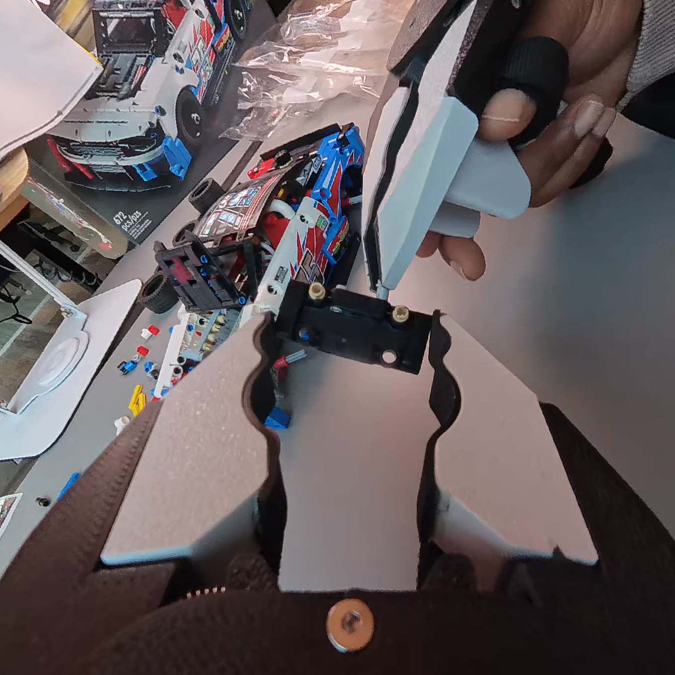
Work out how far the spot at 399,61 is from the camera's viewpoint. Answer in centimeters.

18.5 centimeters

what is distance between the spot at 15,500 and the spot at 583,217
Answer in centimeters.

49.3 centimeters

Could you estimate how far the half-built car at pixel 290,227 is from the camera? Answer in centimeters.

28.1 centimeters

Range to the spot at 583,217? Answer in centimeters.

21.6 centimeters

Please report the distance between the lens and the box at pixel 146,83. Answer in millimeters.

535 millimeters

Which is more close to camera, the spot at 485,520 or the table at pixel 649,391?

The spot at 485,520

